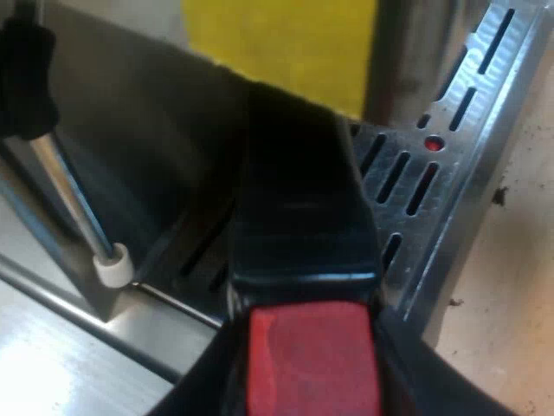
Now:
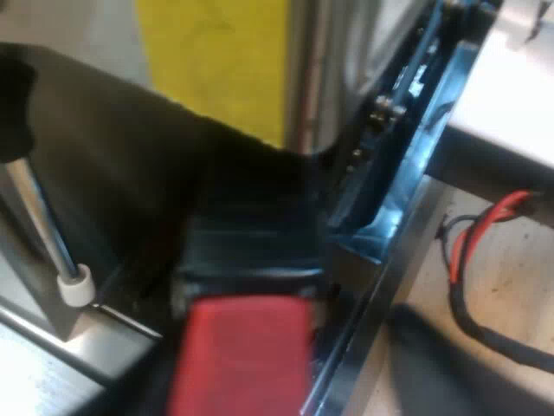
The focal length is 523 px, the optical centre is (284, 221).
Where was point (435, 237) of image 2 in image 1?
[494, 200]
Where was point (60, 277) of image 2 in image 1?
[96, 258]
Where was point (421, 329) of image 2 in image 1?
on the gripper
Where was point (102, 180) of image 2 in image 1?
[135, 152]
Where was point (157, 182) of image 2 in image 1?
[192, 151]
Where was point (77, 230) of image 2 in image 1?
[111, 208]
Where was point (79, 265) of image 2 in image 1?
[115, 245]
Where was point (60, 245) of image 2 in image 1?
[94, 225]
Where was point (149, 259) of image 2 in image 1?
[188, 234]
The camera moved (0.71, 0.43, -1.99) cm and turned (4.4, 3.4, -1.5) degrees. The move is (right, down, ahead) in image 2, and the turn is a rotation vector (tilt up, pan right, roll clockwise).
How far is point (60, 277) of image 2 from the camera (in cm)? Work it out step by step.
Match in image 1: (96, 258)
Lens distortion: small
With the camera's turn undone = (96, 258) rotated by (-4.4, -3.4, 1.5) degrees = (57, 295)
Shift in y = 295 − 277 = 18 px
Pixels from centre = 295 − 221 = 74 px
Depth = (focal length × move down − pixels from centre × move ahead) ÷ shift = (523 × 0.43 − 74 × (-1.99)) ÷ 18 = (224.89 − (-147.26)) ÷ 18 = 372.15 ÷ 18 = 20.7 cm
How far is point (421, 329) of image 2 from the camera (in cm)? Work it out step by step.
Match in image 1: it moves with the camera, so can't triangulate
Estimated depth ≈ 9.9 cm
